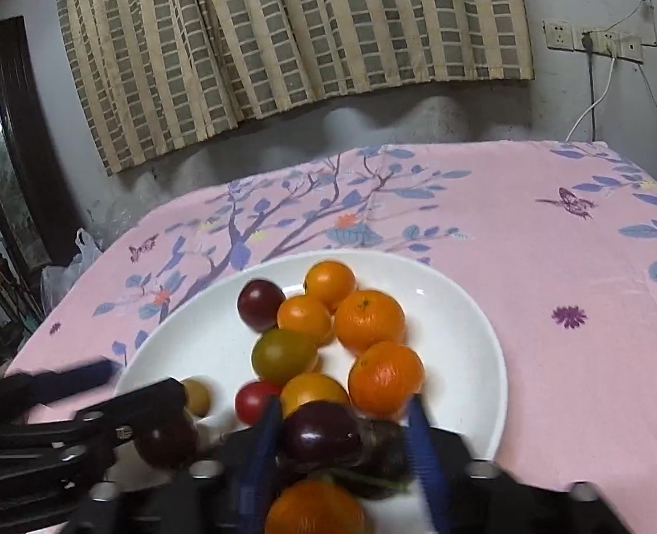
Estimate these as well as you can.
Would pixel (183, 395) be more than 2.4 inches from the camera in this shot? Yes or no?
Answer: yes
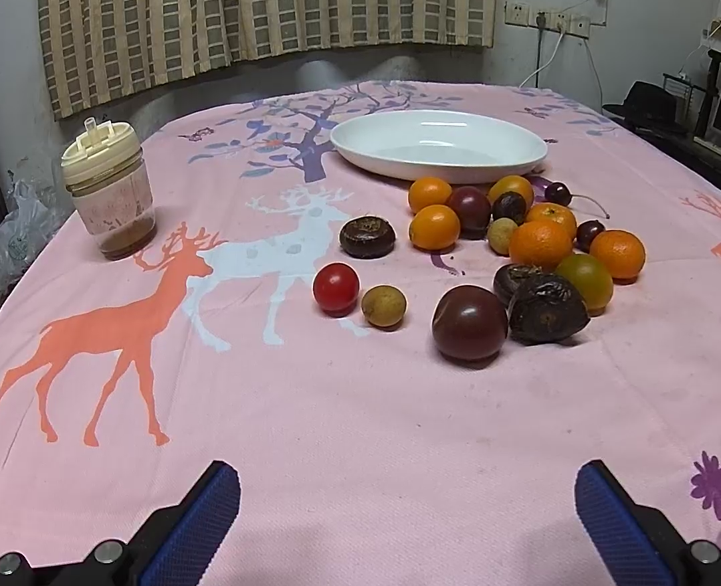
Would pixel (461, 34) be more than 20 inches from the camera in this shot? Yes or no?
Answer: yes
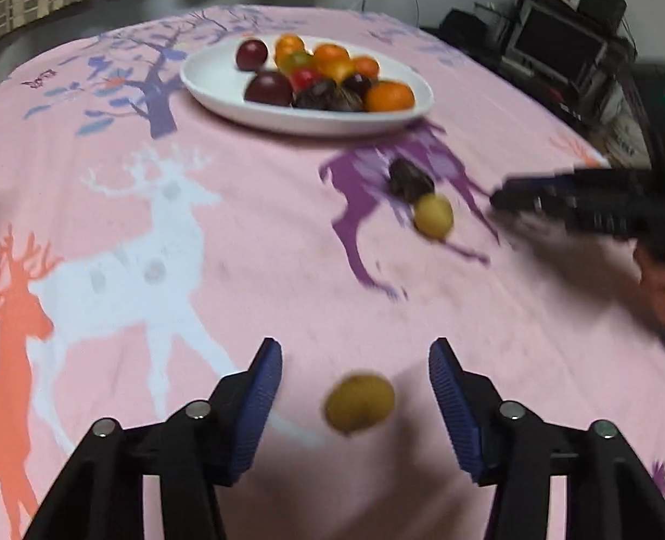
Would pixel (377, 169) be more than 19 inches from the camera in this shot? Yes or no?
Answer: no
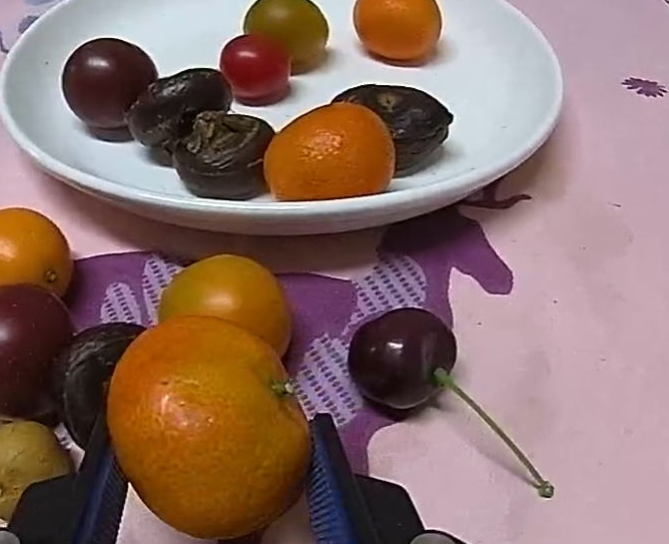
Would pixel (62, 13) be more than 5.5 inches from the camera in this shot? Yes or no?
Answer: yes
